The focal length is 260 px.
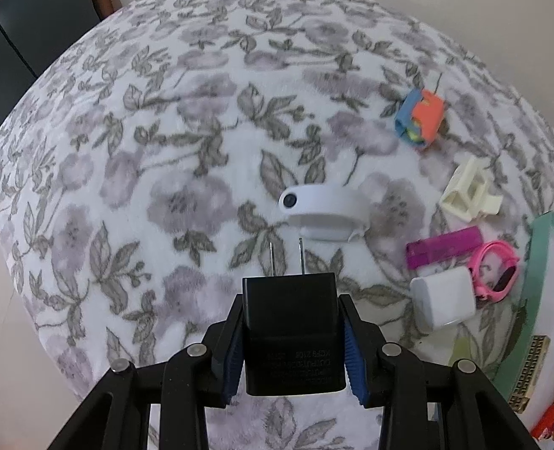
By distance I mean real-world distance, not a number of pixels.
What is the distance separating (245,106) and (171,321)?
0.647 feet

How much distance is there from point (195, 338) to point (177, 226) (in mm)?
86

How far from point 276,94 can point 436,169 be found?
16.8cm

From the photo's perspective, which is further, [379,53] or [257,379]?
[379,53]

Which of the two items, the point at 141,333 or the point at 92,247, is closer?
the point at 141,333

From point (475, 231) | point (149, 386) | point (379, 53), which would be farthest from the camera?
point (379, 53)

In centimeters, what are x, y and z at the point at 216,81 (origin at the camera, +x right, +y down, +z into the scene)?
(-6.6, -15.2, 24.0)

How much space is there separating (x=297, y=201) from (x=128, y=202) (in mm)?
151

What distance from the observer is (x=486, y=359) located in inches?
5.93

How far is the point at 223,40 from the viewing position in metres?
0.271

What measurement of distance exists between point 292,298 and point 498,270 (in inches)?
8.46

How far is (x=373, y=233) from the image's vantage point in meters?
0.189

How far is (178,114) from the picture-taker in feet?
0.752

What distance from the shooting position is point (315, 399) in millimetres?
152

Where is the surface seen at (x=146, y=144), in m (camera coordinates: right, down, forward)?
(-0.127, -0.078, 0.220)

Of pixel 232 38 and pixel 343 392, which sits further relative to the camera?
pixel 232 38

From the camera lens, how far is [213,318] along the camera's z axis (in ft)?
0.567

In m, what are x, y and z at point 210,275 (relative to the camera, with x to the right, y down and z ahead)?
(-0.049, 0.036, 0.182)

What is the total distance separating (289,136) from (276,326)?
16.8cm

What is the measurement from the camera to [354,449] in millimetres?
137

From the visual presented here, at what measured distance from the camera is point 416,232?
18.8 centimetres

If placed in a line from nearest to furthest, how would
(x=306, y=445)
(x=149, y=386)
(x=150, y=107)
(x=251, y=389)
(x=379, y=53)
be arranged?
(x=149, y=386) < (x=251, y=389) < (x=306, y=445) < (x=150, y=107) < (x=379, y=53)

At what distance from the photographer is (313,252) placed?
186 millimetres
